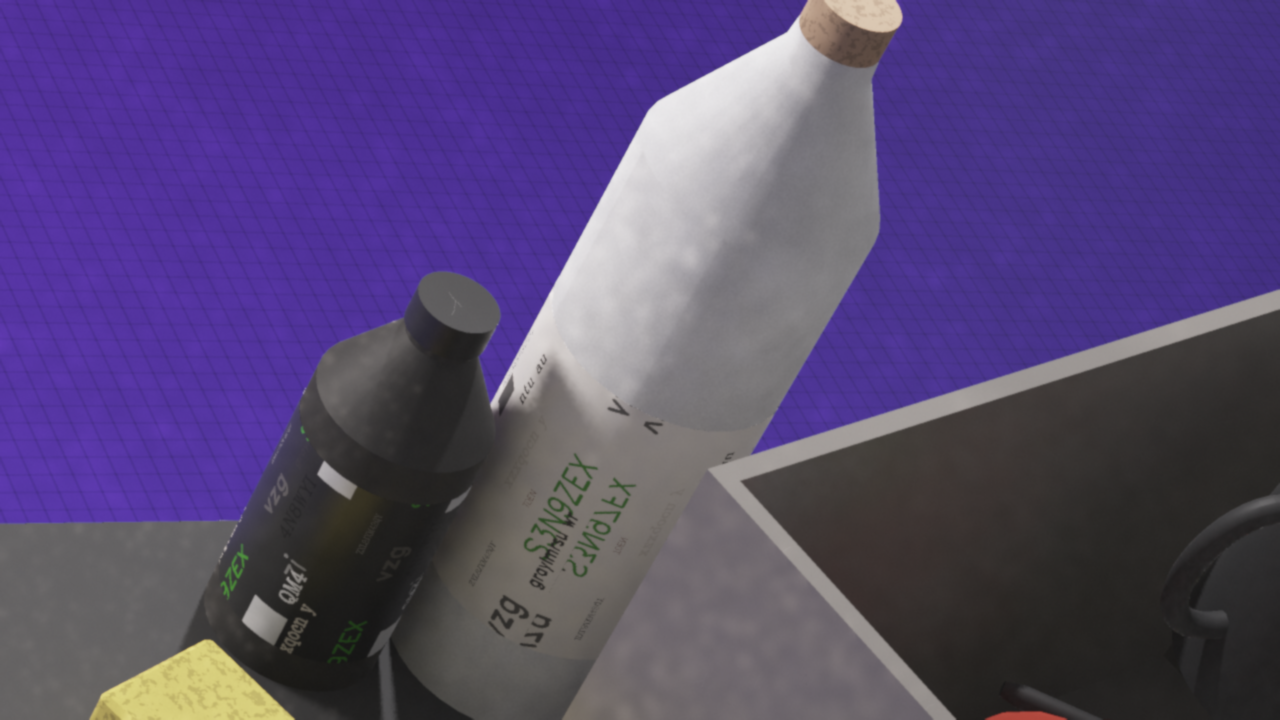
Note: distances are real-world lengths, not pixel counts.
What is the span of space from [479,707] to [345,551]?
9.7 cm

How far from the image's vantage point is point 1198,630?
5.579 feet

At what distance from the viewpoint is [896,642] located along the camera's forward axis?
67.66 inches

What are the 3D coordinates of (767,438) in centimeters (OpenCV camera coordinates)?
(7.9, 4.8, 298.8)

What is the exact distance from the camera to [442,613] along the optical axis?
171.9 cm

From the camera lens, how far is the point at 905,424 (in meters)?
1.584

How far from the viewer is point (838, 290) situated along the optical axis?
1.628m

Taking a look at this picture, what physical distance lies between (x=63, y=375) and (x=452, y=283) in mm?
1147

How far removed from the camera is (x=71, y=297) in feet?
9.228

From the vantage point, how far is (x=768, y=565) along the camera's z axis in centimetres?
151.4

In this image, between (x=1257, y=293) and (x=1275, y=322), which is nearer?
(x=1275, y=322)

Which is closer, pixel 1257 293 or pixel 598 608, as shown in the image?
pixel 598 608

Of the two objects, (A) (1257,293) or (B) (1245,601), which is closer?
(B) (1245,601)

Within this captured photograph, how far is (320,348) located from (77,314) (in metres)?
0.154

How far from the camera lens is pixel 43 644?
5.478ft

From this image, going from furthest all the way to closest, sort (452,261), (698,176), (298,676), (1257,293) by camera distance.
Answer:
(1257,293) > (452,261) > (298,676) > (698,176)

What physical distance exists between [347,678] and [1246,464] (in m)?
0.357

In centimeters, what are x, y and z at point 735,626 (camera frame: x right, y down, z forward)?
(3.0, 8.4, 152.9)

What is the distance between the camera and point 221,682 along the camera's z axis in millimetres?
1632

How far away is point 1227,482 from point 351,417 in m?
0.369

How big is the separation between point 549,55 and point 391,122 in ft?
0.554

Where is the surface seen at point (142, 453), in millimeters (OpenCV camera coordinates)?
(-281, 53, 2737)

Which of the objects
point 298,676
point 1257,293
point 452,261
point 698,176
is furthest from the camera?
point 1257,293
